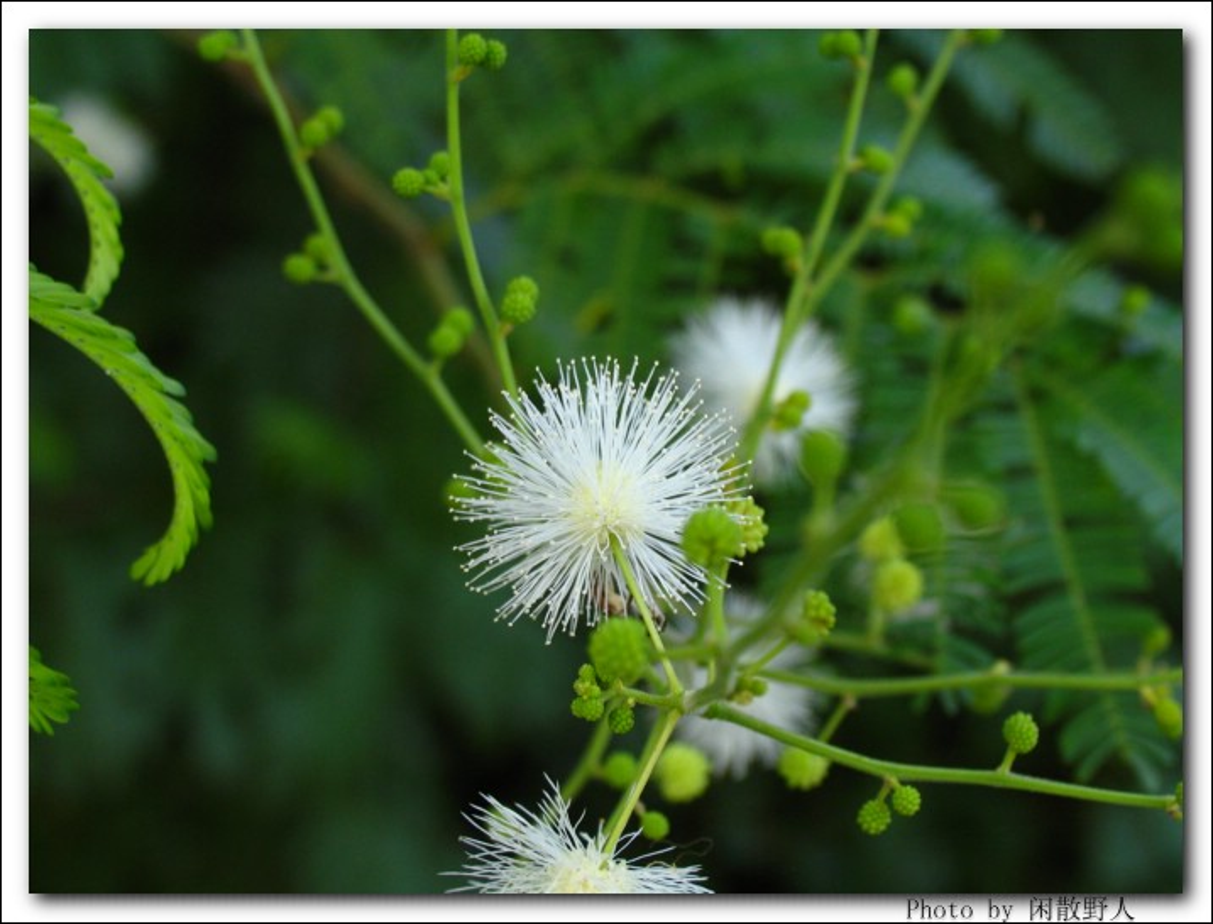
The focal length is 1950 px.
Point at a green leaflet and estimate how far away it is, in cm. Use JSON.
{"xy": [148, 401], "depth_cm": 13.1}
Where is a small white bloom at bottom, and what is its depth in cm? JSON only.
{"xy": [560, 857], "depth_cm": 13.9}
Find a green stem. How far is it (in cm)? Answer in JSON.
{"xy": [939, 772], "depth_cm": 13.3}
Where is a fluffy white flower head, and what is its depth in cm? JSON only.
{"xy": [596, 495], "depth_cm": 13.8}
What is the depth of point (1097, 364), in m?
0.192
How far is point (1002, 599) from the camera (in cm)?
17.3
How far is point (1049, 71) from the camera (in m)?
0.206
